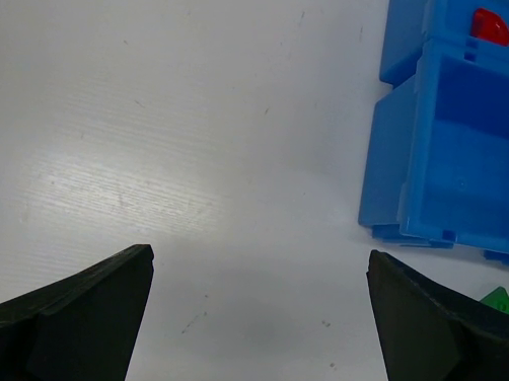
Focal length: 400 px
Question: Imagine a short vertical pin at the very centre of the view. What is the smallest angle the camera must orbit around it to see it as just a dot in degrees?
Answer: 12 deg

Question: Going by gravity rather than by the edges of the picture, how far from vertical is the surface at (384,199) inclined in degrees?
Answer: 3 deg

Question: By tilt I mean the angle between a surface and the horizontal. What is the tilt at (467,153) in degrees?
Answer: 0 deg

